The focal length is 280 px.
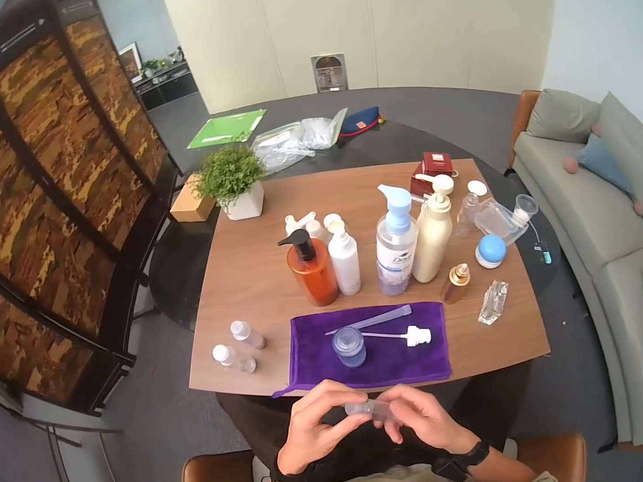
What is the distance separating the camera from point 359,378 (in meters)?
0.428

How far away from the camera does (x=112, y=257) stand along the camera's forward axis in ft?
3.672

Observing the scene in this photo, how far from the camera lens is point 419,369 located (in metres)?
0.419

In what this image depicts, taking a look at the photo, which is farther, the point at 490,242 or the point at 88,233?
the point at 88,233

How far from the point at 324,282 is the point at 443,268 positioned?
0.247 meters

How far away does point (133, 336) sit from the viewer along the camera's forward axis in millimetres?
1092

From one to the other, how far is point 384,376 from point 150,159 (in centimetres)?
169.0

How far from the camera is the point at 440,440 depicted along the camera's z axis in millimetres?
285

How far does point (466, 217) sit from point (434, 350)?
0.297 m

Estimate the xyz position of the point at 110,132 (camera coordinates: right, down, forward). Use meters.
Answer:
(-1.096, -0.558, 1.046)

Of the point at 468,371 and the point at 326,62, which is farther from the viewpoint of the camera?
the point at 326,62

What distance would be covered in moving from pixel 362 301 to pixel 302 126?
0.650 metres

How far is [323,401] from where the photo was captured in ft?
0.967

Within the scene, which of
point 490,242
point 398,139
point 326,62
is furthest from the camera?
point 326,62

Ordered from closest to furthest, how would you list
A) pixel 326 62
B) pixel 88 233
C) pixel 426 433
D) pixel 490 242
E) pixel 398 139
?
1. pixel 426 433
2. pixel 490 242
3. pixel 398 139
4. pixel 88 233
5. pixel 326 62

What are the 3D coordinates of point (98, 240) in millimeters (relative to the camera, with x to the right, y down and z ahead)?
(-1084, -4, 1030)

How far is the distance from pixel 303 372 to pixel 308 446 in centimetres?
17.2

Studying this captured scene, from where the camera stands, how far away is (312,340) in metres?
0.488

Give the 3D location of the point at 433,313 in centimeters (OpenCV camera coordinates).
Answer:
(20.3, 13.2, 46.6)

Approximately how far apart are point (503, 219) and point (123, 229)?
1.608 m

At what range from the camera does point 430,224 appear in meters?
0.391

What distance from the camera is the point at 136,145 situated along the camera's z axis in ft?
4.209

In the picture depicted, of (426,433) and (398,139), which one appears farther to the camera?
(398,139)
